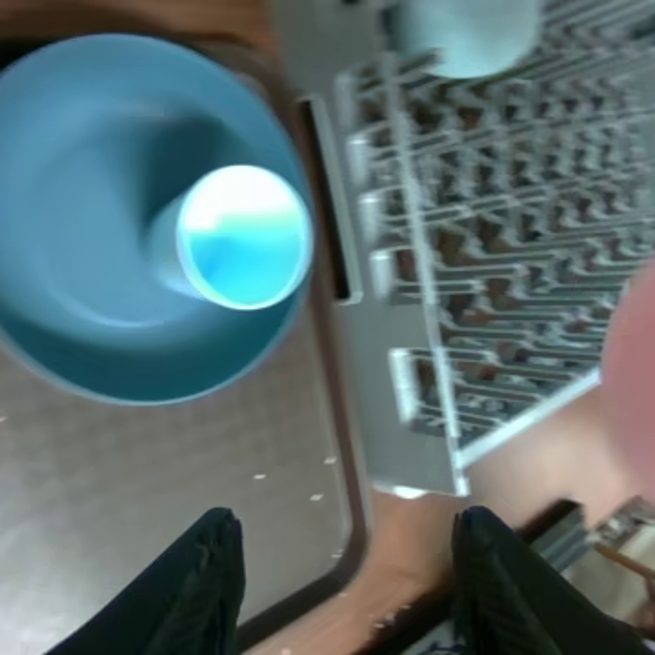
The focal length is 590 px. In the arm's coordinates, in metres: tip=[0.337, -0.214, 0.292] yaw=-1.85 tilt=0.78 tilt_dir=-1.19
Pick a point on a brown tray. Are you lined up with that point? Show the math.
Brown tray: pixel (33, 488)
Where the gripper would land, going straight down: (12, 380)
Offset right in the picture ~ 0.011 m
Offset up in the picture ~ -0.062 m
Picture right, in the arm's axes = (cos(yaw), sin(yaw)) = (cos(-1.85), sin(-1.85)) = (-0.276, -0.961)
Picture up, in the arm's axes = (-sin(yaw), cos(yaw)) = (0.961, -0.276)
Move = offset right * picture right + offset up * picture up = 0.011 * (-0.276, -0.961) + (-0.062) * (0.961, -0.276) = (-0.063, 0.007) m
Goal = tip + move = (0.337, -0.214) + (-0.063, 0.007) = (0.274, -0.207) m
Length of the move = sqrt((-0.063)**2 + 0.007**2) = 0.063 m
Lined up (within 0.02 m)? 0.063 >= 0.02, so no
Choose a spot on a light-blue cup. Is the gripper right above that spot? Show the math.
Light-blue cup: pixel (231, 235)
Where the gripper would land, going straight down: (12, 380)
Offset right in the picture ~ 0.110 m
Offset up in the picture ~ 0.087 m
Picture right, in the arm's axes = (cos(yaw), sin(yaw)) = (cos(-1.85), sin(-1.85)) = (-0.276, -0.961)
Picture up, in the arm's axes = (-sin(yaw), cos(yaw)) = (0.961, -0.276)
Move = offset right * picture right + offset up * picture up = 0.110 * (-0.276, -0.961) + 0.087 * (0.961, -0.276) = (0.053, -0.130) m
Goal = tip + move = (0.337, -0.214) + (0.053, -0.130) = (0.390, -0.344) m
Length of the move = sqrt(0.053**2 + (-0.130)**2) = 0.140 m
Lined up (within 0.02 m)? 0.140 >= 0.02, so no
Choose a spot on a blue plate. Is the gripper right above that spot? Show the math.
Blue plate: pixel (113, 115)
Where the gripper would land, going straight down: (12, 380)
Offset right in the picture ~ 0.051 m
Offset up in the picture ~ 0.157 m
Picture right, in the arm's axes = (cos(yaw), sin(yaw)) = (cos(-1.85), sin(-1.85)) = (-0.276, -0.961)
Picture up, in the arm's axes = (-sin(yaw), cos(yaw)) = (0.961, -0.276)
Move = offset right * picture right + offset up * picture up = 0.051 * (-0.276, -0.961) + 0.157 * (0.961, -0.276) = (0.137, -0.092) m
Goal = tip + move = (0.337, -0.214) + (0.137, -0.092) = (0.474, -0.306) m
Length of the move = sqrt(0.137**2 + (-0.092)**2) = 0.165 m
Lined up (within 0.02 m)? 0.165 >= 0.02, so no
